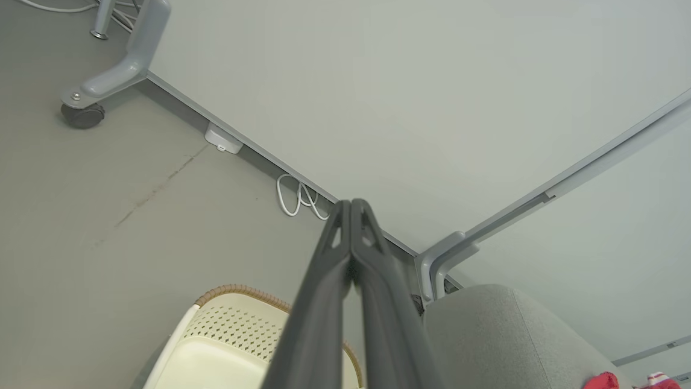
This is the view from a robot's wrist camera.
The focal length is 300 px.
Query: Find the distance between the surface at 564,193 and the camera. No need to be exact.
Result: 780 millimetres.
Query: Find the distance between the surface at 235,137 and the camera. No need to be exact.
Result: 770 millimetres.
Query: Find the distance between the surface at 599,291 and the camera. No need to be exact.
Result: 1010 millimetres.
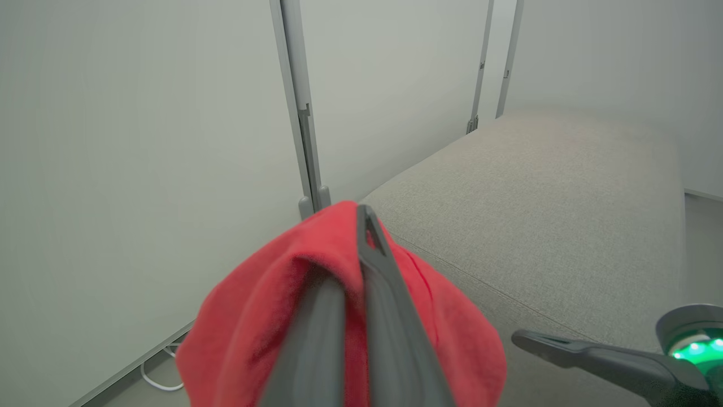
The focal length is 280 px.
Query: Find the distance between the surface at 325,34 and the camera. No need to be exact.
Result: 693 millimetres.
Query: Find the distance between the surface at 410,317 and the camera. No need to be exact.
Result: 62 millimetres.
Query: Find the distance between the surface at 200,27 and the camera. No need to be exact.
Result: 497 millimetres.
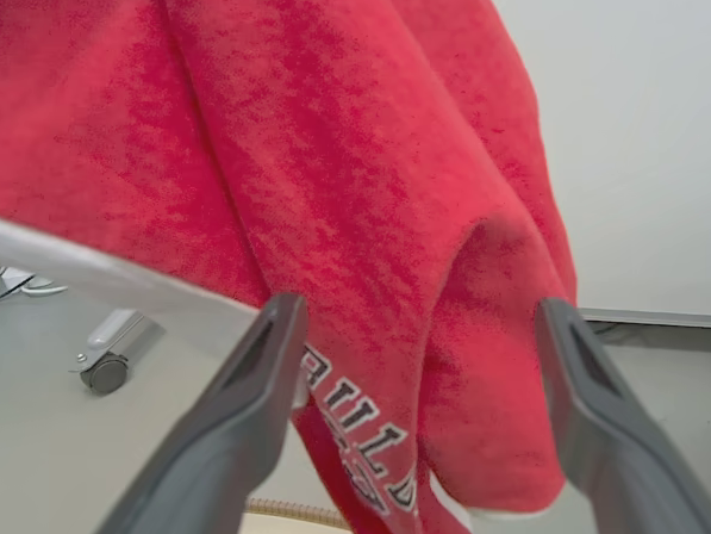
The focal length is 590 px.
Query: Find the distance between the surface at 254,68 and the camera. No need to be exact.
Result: 112 millimetres.
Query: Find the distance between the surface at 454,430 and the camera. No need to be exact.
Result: 137 millimetres.
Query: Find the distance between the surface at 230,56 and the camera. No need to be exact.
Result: 111 millimetres.
